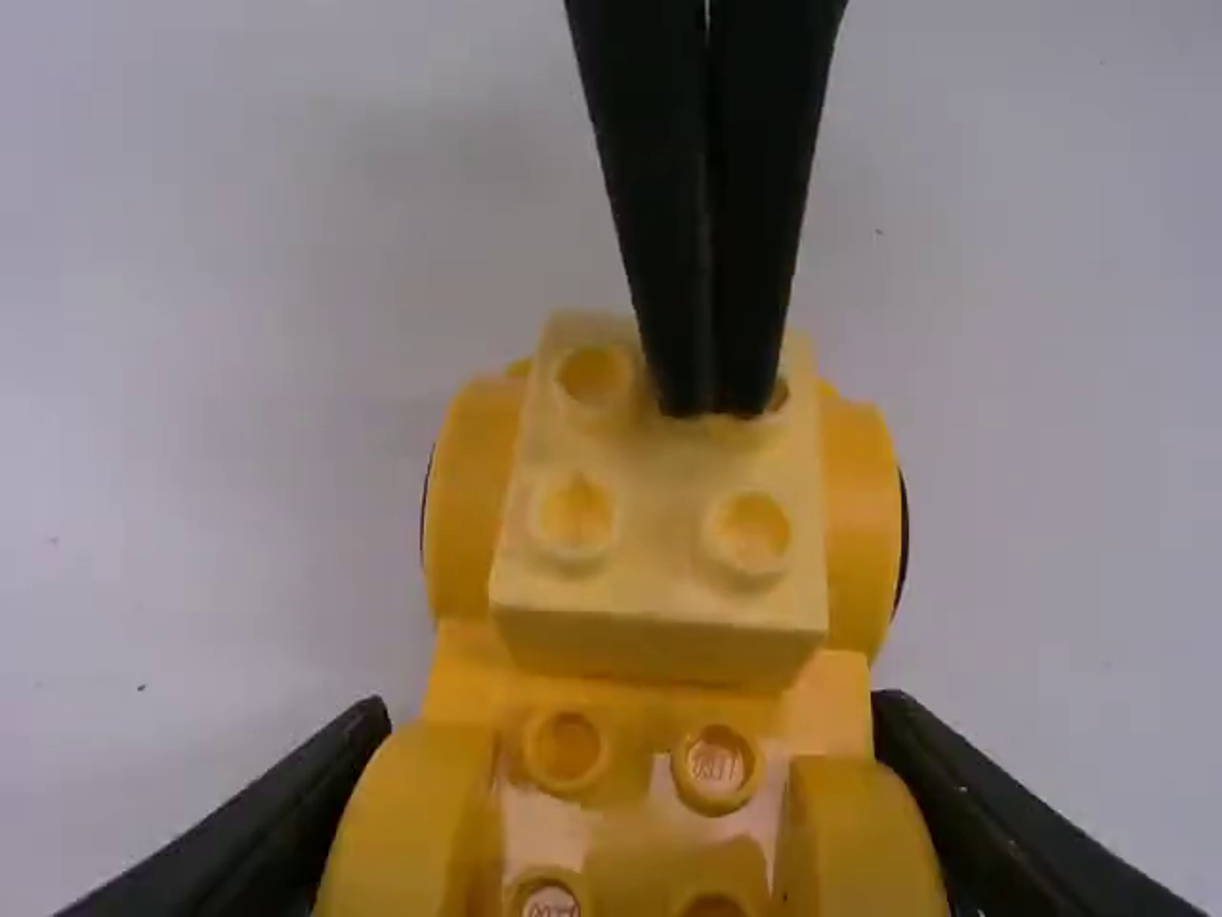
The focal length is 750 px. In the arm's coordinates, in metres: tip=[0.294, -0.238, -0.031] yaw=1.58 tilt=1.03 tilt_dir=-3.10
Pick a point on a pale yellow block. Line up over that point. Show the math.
Pale yellow block: at (659, 608)
Spot straight below the gripper: (631, 736)
Gap right in the picture ≈ 0.005 m
Gap up in the picture ≈ 0.004 m
Picture right, in the arm's axes = (cos(yaw), sin(yaw)) = (cos(1.58), sin(1.58)) = (-0.009, 1.000)
Picture up, in the arm's axes = (-sin(yaw), cos(yaw)) = (-1.000, -0.009)
Move = gap right · picture right + gap up · picture up = 0.005 · (-0.009, 1.000) + 0.004 · (-1.000, -0.009) = (-0.004, 0.005) m
Goal = tip + move = (0.294, -0.238) + (-0.004, 0.005) = (0.290, -0.233) m
Length of the move = √((-0.004)² + 0.005²) = 0.006 m
Lined up before moving (within 0.02 m)? 0.006 < 0.02, so yes
